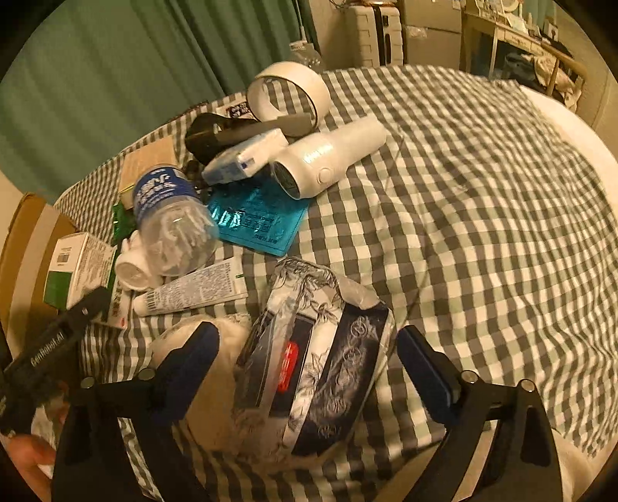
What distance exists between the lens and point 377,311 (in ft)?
0.394

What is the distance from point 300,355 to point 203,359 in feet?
0.149

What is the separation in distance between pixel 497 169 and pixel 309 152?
0.165m

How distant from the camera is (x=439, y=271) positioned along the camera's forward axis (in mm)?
128

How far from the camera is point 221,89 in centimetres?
140.5

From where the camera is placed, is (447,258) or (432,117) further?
(432,117)

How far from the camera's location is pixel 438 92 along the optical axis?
0.203 metres

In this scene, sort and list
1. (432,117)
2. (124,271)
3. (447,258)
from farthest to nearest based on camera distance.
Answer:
(432,117) → (124,271) → (447,258)

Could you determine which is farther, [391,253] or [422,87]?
[422,87]

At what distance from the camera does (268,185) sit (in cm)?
18.6

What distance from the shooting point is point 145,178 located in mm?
152

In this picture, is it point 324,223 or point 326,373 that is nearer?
point 326,373

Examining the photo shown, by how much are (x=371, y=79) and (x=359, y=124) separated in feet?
0.458

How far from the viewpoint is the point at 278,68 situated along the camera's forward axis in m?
0.149

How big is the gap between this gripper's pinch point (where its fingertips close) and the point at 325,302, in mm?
20

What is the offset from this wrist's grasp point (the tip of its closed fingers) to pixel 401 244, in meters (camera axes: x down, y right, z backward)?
(-0.046, 0.058, -0.015)

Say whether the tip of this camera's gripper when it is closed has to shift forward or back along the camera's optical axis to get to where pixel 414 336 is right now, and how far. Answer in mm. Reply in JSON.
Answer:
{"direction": "back", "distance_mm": 38}

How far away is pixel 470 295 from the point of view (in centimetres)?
11.9

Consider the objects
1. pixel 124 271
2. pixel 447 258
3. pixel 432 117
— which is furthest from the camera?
pixel 432 117

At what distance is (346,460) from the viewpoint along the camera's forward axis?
102mm

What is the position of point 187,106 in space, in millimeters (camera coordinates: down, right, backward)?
(-1017, -810, -1198)

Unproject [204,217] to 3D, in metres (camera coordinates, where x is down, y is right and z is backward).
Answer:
(-0.030, -0.076, -0.159)

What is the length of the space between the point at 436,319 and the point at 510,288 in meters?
0.062

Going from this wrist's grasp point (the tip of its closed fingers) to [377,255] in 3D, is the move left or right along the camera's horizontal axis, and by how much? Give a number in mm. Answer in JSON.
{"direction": "right", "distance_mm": 43}

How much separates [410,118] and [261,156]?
15.9 centimetres

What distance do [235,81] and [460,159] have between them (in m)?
1.904

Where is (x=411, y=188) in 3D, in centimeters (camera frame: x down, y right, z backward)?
(-5.4, 7.8, -16.4)
